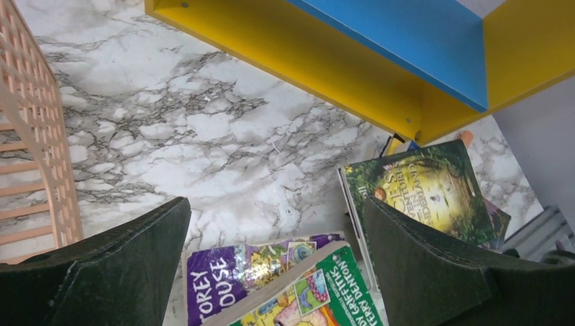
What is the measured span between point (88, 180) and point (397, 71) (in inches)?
21.59

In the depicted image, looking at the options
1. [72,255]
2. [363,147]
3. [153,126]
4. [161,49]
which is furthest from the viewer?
[363,147]

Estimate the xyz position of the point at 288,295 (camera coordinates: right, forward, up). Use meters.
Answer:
(-0.002, 0.303, -0.133)

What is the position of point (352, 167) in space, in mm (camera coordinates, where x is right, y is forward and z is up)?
(76, 357, -1)

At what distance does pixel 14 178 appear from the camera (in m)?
0.30

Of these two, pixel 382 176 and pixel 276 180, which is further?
pixel 276 180

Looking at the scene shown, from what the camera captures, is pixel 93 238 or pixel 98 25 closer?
pixel 93 238

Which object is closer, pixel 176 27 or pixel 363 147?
pixel 176 27

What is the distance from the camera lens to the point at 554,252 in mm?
439

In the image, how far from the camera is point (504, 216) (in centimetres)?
45.0

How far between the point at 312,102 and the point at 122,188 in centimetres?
30.5

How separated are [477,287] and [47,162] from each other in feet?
1.02

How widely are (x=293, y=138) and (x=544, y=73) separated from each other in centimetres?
33.8

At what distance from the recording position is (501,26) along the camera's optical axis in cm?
46.0

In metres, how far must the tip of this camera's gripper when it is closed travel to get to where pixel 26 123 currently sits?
0.20

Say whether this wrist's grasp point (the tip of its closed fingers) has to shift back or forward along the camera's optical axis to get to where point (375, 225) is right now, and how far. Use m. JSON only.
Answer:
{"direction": "back", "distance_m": 0.019}

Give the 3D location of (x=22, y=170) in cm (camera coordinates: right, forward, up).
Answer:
(-28.2, 30.4, -0.4)

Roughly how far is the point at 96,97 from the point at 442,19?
506 millimetres

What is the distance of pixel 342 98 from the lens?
502mm

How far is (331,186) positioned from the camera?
17.76 inches

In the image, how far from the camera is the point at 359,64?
0.54 m

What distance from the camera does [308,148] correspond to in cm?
45.6

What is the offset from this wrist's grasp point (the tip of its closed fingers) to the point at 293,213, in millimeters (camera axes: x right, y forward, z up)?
(11, 264, -47)

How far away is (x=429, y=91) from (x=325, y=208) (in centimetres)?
33.5

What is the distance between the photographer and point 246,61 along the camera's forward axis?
0.46 meters

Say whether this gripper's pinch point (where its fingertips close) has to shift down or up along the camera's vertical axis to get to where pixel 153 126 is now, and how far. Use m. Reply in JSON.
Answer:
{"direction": "up", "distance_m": 0.070}

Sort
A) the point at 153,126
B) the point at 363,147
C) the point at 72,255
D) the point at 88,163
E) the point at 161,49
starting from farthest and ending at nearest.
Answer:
the point at 363,147 > the point at 161,49 > the point at 153,126 > the point at 88,163 > the point at 72,255
